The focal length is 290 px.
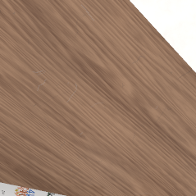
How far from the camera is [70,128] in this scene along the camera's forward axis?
0.233 m

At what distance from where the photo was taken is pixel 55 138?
236mm

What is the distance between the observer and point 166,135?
0.241 m

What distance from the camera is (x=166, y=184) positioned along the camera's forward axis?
25.9 cm

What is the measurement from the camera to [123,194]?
26.0 cm
